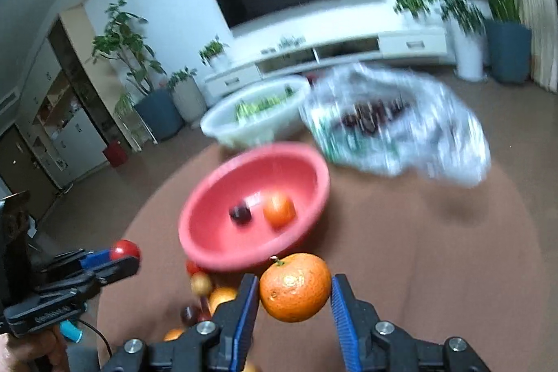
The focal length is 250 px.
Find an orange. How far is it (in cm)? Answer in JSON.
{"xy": [296, 287], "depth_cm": 10.9}
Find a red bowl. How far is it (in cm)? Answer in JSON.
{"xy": [293, 169], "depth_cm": 33.1}
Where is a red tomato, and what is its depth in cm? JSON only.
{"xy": [124, 248], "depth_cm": 19.1}
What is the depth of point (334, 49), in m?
1.68
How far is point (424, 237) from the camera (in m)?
0.24
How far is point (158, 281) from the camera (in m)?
0.32
